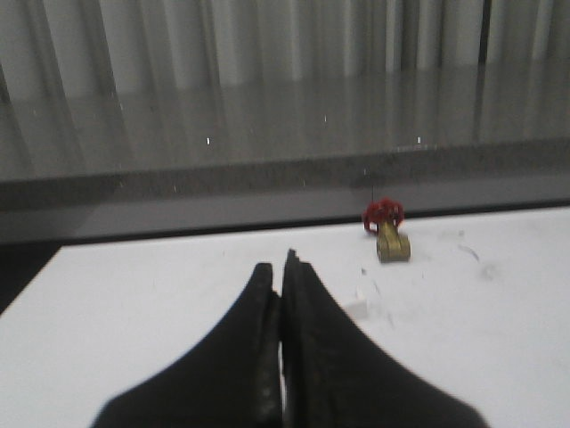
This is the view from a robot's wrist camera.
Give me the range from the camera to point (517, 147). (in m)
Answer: 0.54 m
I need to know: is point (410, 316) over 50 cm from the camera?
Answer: no
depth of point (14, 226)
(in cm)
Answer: 59 cm
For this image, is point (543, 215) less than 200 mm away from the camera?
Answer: no
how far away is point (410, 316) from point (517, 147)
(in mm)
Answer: 279 mm
